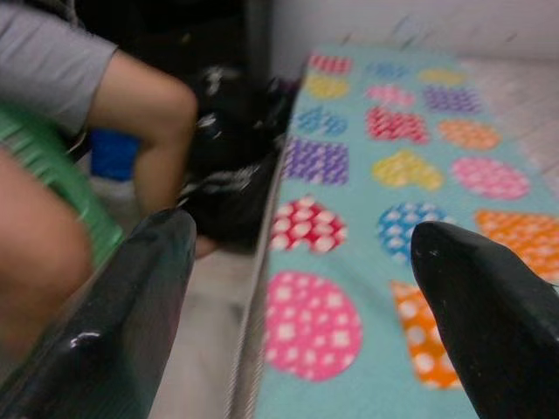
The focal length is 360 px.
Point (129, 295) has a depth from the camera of 6 cm.
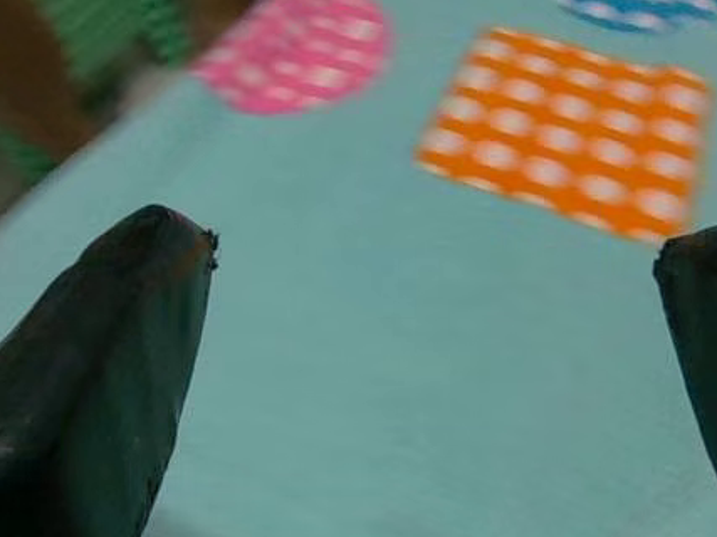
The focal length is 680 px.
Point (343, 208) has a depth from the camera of 33 cm.
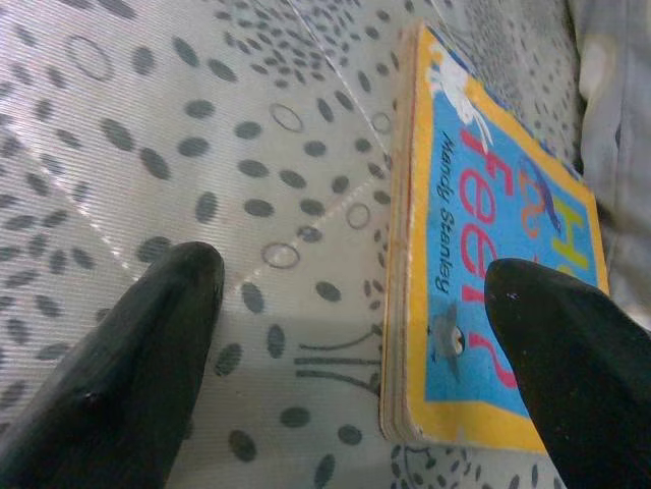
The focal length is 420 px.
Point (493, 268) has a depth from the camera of 10 cm.
